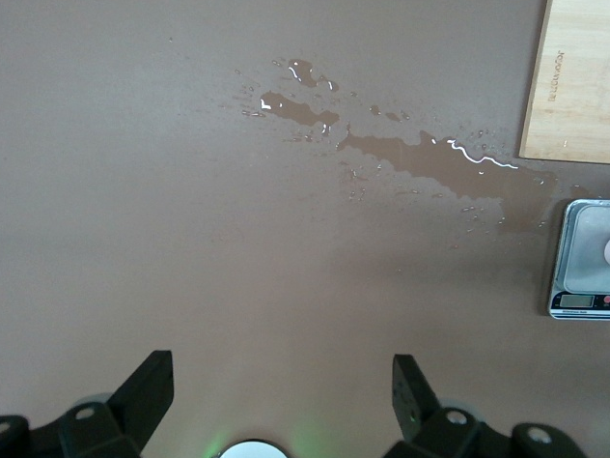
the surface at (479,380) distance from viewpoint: 66.8 cm
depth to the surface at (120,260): 62.3 cm
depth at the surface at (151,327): 64.8 cm
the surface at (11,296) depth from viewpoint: 63.6 cm
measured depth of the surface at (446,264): 62.3 cm
